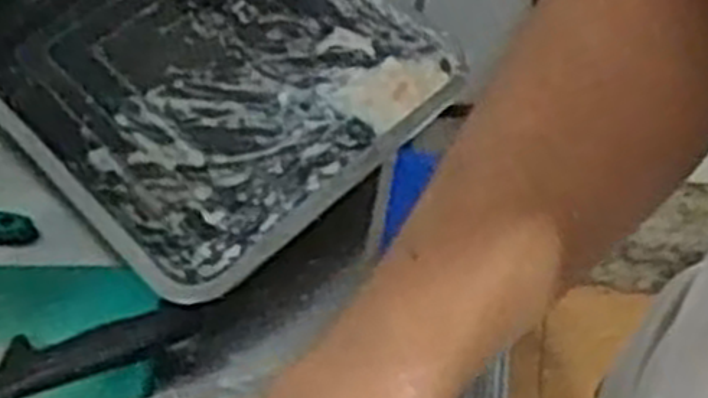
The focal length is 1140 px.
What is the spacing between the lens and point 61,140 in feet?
2.603

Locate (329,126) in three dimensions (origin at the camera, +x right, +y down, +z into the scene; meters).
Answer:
(-0.017, -0.050, 0.782)

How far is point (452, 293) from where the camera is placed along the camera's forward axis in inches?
13.94

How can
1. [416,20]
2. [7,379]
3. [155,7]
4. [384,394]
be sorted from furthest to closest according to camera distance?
[155,7], [416,20], [7,379], [384,394]

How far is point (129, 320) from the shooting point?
2.280 ft

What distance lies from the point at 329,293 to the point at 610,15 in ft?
1.283

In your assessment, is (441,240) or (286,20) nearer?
(441,240)

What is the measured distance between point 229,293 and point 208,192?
92mm

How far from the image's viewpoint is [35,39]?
0.846 meters

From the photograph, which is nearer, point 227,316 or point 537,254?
point 537,254

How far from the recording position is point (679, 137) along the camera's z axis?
0.400m

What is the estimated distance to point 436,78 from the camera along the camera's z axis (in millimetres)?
757

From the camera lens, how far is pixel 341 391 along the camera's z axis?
34.3 centimetres

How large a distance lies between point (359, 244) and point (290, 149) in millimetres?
86

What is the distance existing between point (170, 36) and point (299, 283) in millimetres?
228

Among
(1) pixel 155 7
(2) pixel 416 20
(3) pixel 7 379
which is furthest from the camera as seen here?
(1) pixel 155 7

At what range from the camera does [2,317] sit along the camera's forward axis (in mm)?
716

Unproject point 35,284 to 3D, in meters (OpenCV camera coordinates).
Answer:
(-0.198, 0.053, 0.727)

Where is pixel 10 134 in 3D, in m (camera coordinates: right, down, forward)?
(-0.234, -0.044, 0.796)

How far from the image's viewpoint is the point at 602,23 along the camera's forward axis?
1.255 ft

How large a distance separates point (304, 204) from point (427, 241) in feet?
1.216

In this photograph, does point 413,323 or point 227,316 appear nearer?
point 413,323

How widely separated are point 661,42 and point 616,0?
0.071ft
